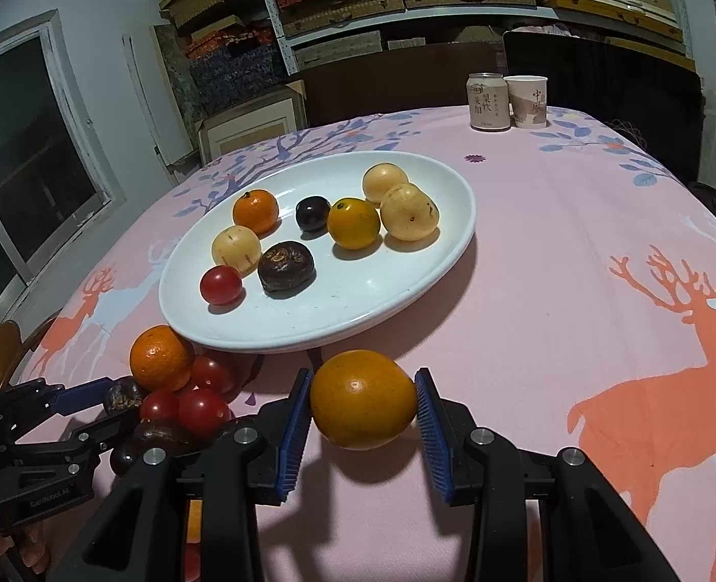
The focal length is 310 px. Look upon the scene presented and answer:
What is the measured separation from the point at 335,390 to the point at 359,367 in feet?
0.037

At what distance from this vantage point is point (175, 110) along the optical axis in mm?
1265

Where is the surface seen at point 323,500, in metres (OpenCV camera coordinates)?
(-0.016, 0.093, 0.117)

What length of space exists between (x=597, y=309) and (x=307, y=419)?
6.71 inches

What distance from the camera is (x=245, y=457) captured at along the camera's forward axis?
0.067m

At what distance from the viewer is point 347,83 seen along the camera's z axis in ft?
3.707

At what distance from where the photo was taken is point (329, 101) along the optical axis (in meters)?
1.191

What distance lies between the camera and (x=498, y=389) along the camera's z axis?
13.6 centimetres

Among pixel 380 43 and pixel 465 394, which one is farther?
pixel 380 43

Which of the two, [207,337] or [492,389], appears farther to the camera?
[207,337]

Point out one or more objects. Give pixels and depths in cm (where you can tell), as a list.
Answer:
- dark window (22, 154)
- yellow-orange fruit (364, 399): 9.7 cm
- paper cup (528, 100): 35.9 cm
- pink tablecloth (542, 266): 18.5 cm

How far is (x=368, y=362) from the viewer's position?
0.105 metres

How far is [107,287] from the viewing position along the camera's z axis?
320mm

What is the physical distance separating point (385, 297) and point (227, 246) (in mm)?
131

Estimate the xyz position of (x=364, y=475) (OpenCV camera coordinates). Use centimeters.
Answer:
(0.3, 8.2, 12.3)

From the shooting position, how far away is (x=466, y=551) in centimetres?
8.6

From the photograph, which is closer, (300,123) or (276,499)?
(276,499)

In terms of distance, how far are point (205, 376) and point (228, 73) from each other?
67.93 inches
